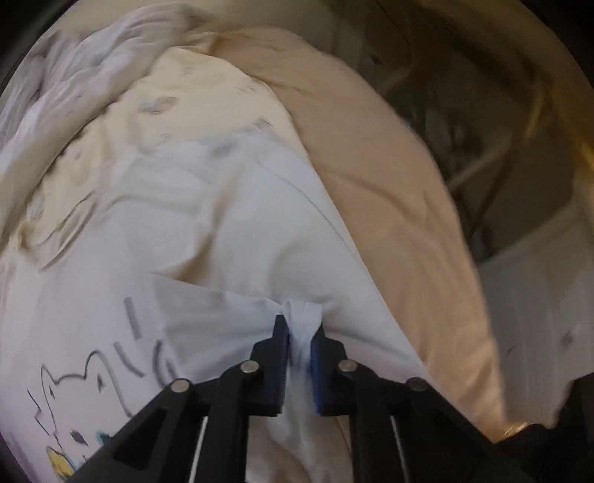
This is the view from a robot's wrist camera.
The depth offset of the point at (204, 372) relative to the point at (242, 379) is 0.036 m.
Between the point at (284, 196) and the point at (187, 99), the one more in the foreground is the point at (284, 196).
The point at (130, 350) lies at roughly 0.109 m from the camera.
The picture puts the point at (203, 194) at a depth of 0.155 m.
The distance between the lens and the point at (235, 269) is 0.136 m.
